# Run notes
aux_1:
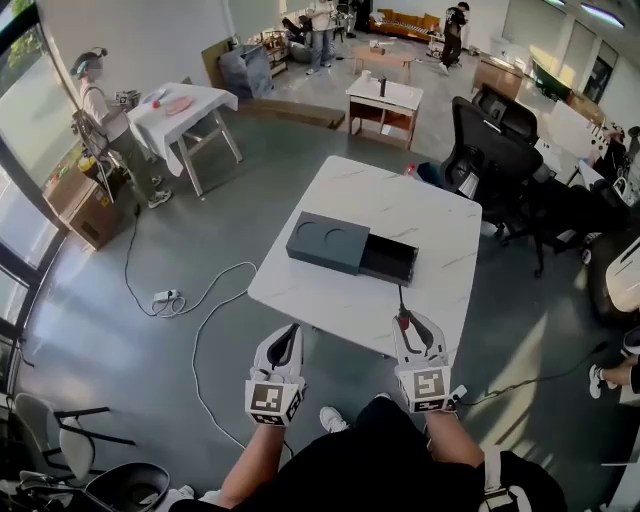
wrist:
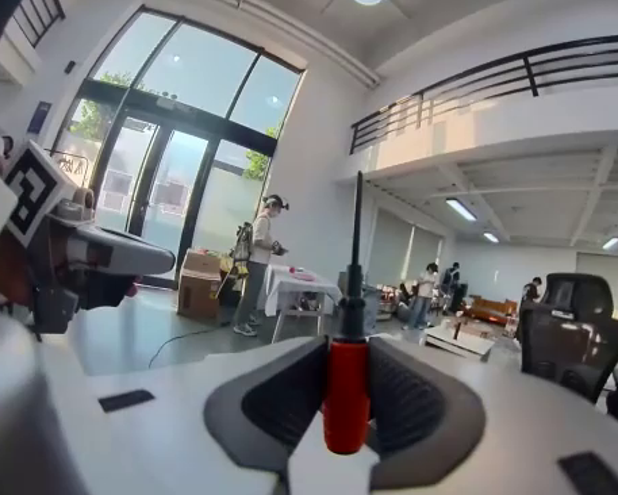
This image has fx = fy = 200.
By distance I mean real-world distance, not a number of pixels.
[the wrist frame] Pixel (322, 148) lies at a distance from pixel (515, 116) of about 3.05 metres.
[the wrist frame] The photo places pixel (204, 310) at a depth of 2.49 metres.
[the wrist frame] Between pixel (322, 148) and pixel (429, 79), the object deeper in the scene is pixel (322, 148).
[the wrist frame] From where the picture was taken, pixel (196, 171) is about 2.95 metres away.
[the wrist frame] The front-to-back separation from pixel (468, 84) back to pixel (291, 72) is 1.66 metres.
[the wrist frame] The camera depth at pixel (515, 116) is 1.05 metres.
